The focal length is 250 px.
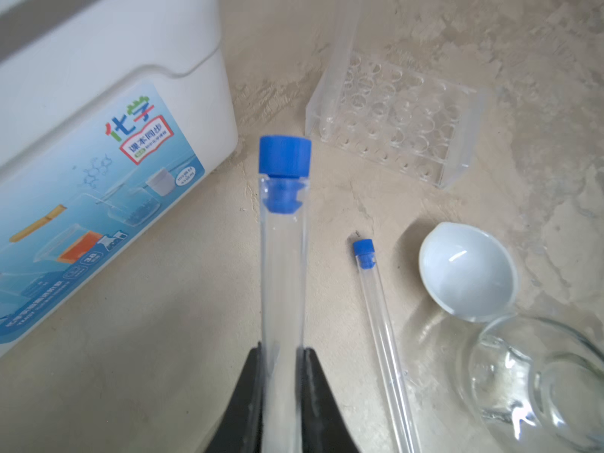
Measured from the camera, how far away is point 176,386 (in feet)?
0.597

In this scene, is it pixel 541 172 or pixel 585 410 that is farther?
pixel 541 172

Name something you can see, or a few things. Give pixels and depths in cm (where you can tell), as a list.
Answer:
- glass flask (548, 388)
- white bowl (467, 270): 20.3 cm
- clear rack (395, 129)
- test tube (284, 251)
- white bin (53, 129): 10.0 cm

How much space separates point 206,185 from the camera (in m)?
0.227

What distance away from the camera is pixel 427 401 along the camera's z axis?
0.608ft

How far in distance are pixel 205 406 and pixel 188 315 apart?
0.200 feet

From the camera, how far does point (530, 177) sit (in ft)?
0.778

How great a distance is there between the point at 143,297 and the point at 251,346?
95 mm

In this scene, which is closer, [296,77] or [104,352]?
[104,352]

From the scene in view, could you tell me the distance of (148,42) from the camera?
10.6 cm

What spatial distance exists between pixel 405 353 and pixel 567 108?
27.1cm

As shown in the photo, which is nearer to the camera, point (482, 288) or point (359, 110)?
point (482, 288)

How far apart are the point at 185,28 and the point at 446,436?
27.4cm

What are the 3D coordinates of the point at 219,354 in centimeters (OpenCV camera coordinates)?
(-6.3, 9.0, 18.9)

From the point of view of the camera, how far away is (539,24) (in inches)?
11.50

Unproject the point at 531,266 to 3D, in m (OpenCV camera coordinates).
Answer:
(0.180, 0.029, 0.215)

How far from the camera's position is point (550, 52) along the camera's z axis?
28.0cm

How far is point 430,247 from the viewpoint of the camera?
196mm
